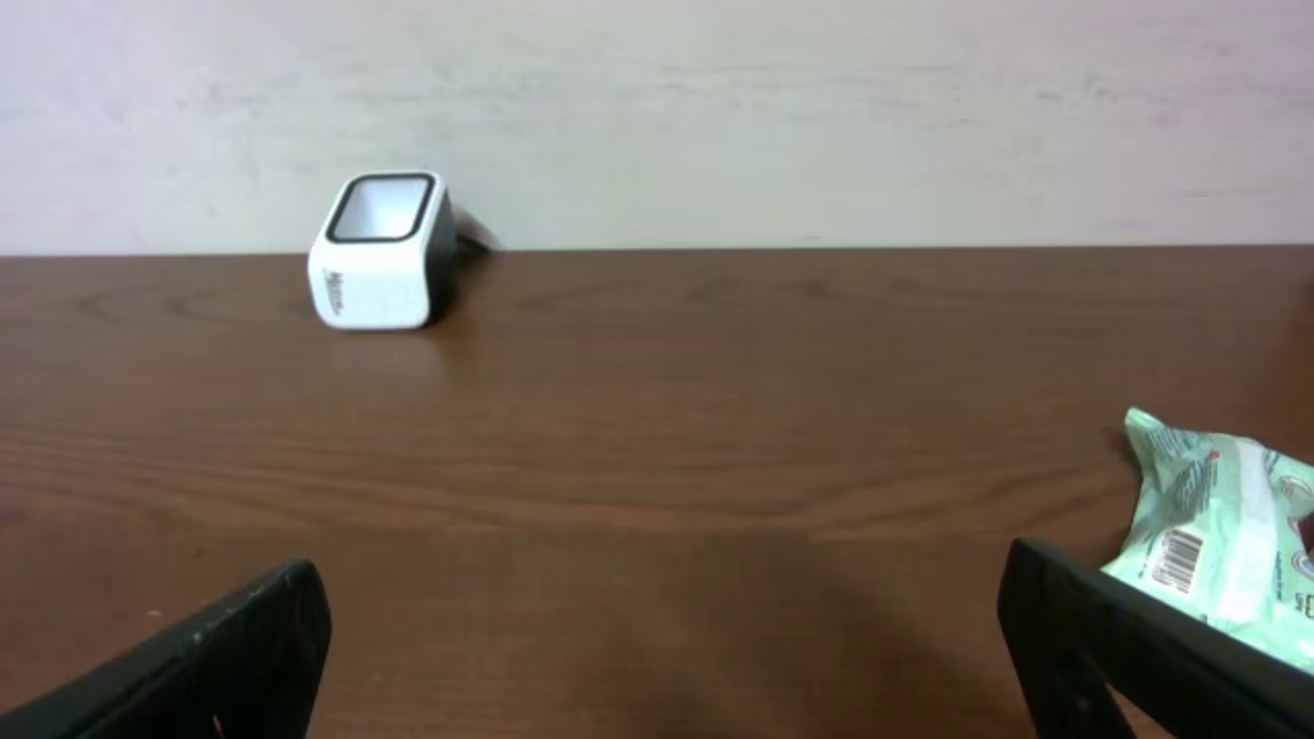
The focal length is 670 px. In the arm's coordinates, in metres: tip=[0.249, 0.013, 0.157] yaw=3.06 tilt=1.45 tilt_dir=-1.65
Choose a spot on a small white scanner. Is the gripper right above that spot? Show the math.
Small white scanner: pixel (384, 245)
Where the gripper would land: below the picture
Offset right in the picture ≈ -0.192 m
Offset up in the picture ≈ 0.377 m
Picture right, in the arm's axes = (cos(yaw), sin(yaw)) = (cos(3.06), sin(3.06)) = (-0.997, 0.082)
Picture up, in the arm's axes = (-sin(yaw), cos(yaw)) = (-0.082, -0.997)
Move = offset right × picture right + offset up × picture up = -0.192 × (-0.997, 0.082) + 0.377 × (-0.082, -0.997) = (0.161, -0.392) m
Goal = tip + move = (0.249, 0.013) + (0.161, -0.392) = (0.410, -0.379) m
Length of the move = √(0.161² + (-0.392)²) = 0.424 m
Lined up (within 0.02 m)? 0.424 ≥ 0.02, so no
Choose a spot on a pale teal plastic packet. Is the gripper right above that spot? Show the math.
Pale teal plastic packet: pixel (1216, 557)
Where the gripper would land: below the picture
Offset right in the picture ≈ 0.216 m
Offset up in the picture ≈ 0.122 m
Picture right, in the arm's axes = (cos(yaw), sin(yaw)) = (cos(3.06), sin(3.06)) = (-0.997, 0.082)
Picture up, in the arm's axes = (-sin(yaw), cos(yaw)) = (-0.082, -0.997)
Move = offset right × picture right + offset up × picture up = 0.216 × (-0.997, 0.082) + 0.122 × (-0.082, -0.997) = (-0.225, -0.104) m
Goal = tip + move = (0.249, 0.013) + (-0.225, -0.104) = (0.024, -0.091) m
Length of the move = √((-0.225)² + (-0.104)²) = 0.248 m
Lined up (within 0.02 m)? 0.248 ≥ 0.02, so no
